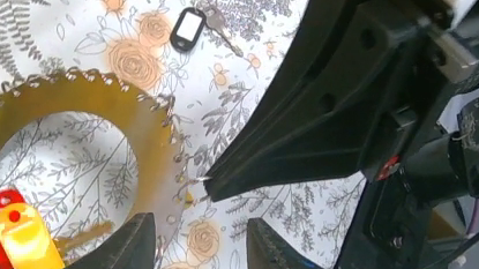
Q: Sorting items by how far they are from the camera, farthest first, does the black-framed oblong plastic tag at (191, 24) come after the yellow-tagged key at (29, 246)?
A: no
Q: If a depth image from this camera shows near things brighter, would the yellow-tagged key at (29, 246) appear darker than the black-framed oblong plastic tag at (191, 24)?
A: no
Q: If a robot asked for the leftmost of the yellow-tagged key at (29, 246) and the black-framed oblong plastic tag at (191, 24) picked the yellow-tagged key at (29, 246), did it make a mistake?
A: no
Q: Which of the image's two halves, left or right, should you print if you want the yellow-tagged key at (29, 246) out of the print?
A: right
